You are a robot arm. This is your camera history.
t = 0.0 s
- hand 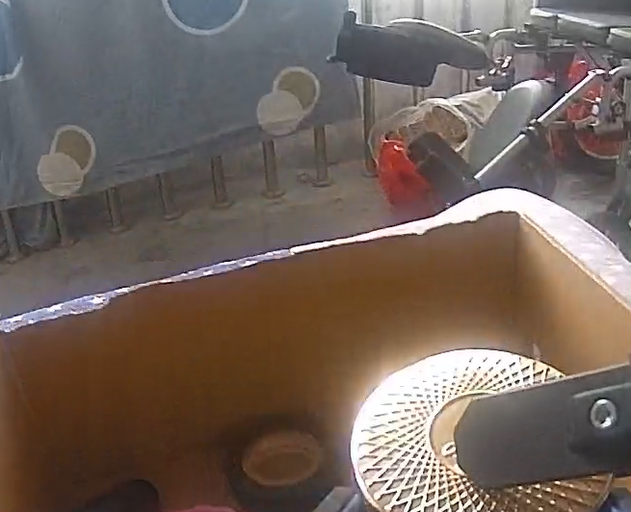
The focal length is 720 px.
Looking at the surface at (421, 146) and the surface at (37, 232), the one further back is the surface at (37, 232).
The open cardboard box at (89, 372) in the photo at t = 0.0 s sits 1.3 ft from the camera.
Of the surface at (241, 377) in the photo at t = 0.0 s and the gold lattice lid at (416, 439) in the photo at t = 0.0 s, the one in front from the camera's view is the gold lattice lid at (416, 439) in the photo at t = 0.0 s.
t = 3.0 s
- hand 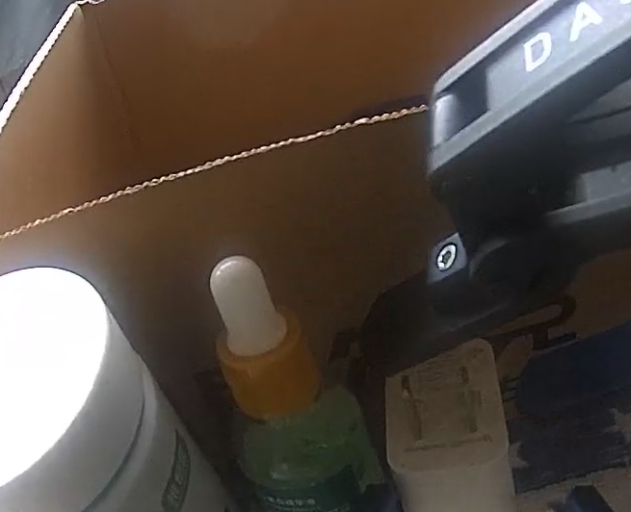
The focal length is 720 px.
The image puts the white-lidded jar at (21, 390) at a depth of 0.4 ft.
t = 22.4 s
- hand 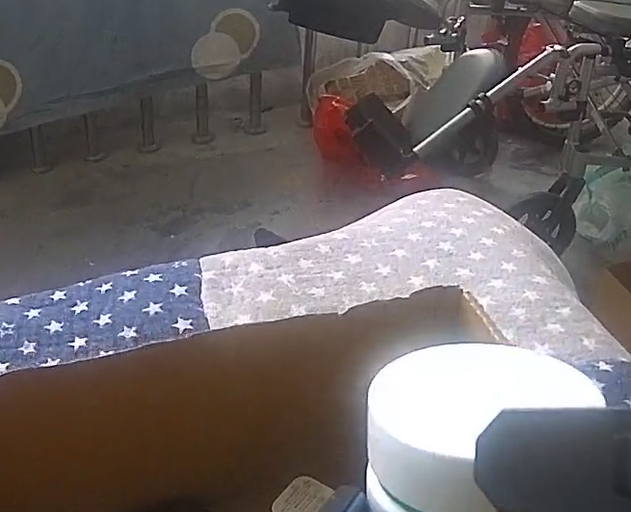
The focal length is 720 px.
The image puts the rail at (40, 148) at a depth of 5.9 ft.
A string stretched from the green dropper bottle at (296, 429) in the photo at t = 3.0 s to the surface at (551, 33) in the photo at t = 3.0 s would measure 0.3 ft.
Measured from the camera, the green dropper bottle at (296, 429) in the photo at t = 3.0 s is 0.5 ft away.
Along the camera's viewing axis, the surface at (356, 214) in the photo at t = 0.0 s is 6.2 ft out.
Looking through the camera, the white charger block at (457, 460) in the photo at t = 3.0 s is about 0.5 ft away.
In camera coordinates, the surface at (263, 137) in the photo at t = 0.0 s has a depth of 6.3 ft.
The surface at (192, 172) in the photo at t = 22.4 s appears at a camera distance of 5.9 ft.
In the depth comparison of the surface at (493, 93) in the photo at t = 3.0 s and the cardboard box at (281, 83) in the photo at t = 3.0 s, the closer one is the surface at (493, 93) in the photo at t = 3.0 s.
